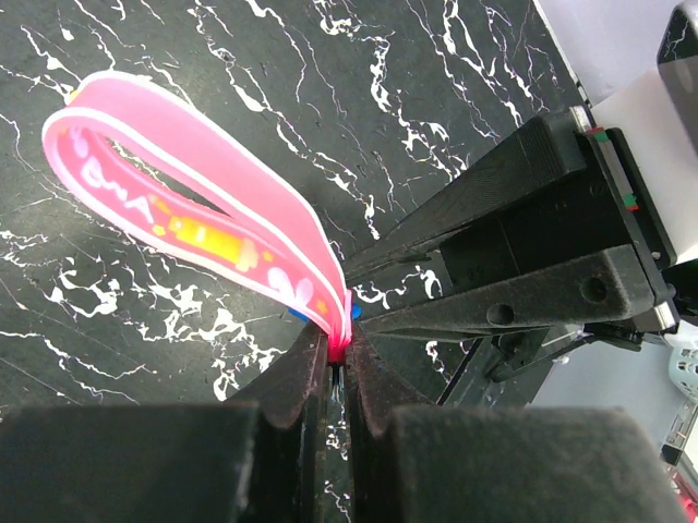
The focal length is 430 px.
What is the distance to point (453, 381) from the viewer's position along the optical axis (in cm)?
46.8

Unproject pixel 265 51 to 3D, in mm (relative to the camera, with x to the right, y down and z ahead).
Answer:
(-60, -168, 336)

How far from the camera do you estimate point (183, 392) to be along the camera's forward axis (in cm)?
32.3

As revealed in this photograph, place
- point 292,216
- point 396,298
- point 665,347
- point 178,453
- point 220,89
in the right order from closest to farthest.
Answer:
1. point 178,453
2. point 292,216
3. point 220,89
4. point 396,298
5. point 665,347

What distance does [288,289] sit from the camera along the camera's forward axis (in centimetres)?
10.5

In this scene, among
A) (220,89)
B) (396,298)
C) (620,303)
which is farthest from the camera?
(396,298)

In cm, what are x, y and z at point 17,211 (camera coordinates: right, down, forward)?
(-20.2, -3.3, 26.4)

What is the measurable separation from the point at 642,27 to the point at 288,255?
0.598m

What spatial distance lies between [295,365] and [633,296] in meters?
0.102

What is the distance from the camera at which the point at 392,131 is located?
401mm

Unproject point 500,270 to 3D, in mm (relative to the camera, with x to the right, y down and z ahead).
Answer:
(66, 3, 178)

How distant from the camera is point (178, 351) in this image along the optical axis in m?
0.319

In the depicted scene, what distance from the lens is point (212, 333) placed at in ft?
1.083

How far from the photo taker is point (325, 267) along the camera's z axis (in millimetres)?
108

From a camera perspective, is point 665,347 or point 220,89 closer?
point 220,89

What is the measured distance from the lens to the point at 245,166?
0.088 meters

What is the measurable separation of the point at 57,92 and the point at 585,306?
0.317 metres

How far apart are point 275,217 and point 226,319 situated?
26.0 cm

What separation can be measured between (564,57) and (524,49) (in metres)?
0.078

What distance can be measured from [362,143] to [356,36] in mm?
93

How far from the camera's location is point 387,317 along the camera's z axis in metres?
0.176

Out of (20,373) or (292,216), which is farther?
(20,373)

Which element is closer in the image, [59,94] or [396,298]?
[59,94]
